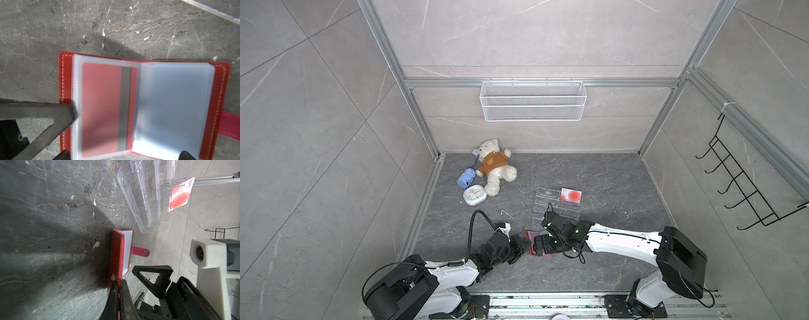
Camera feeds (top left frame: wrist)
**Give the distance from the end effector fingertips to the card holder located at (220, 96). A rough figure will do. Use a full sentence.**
The separation between the fingertips and the card holder located at (220, 96) measures 4 in.

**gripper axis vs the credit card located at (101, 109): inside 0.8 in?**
Nope.

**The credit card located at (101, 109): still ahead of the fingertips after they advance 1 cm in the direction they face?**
Yep.

